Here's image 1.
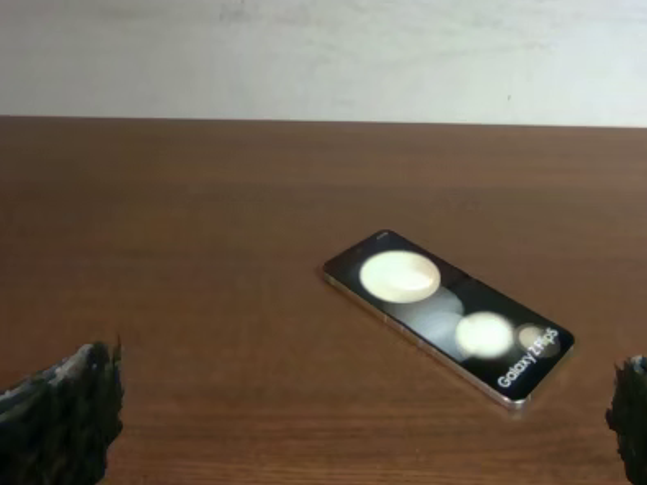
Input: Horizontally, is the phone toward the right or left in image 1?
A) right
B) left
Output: A
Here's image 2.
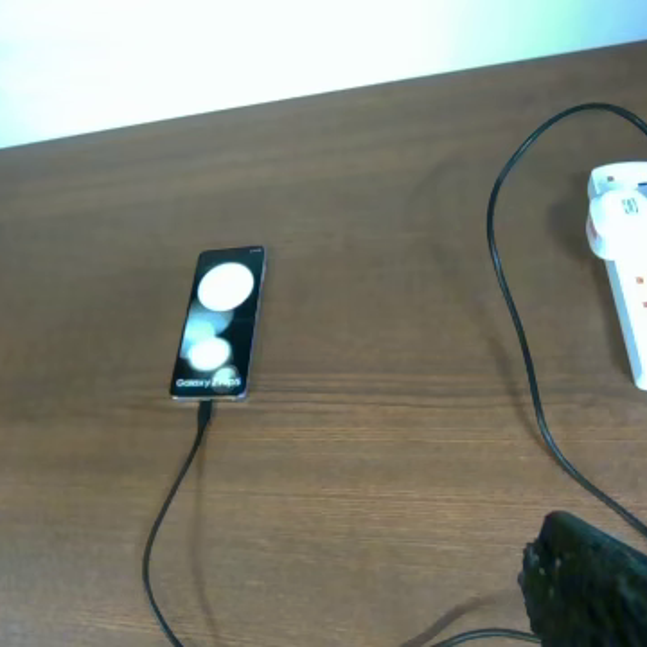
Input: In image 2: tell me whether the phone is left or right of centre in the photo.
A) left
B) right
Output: A
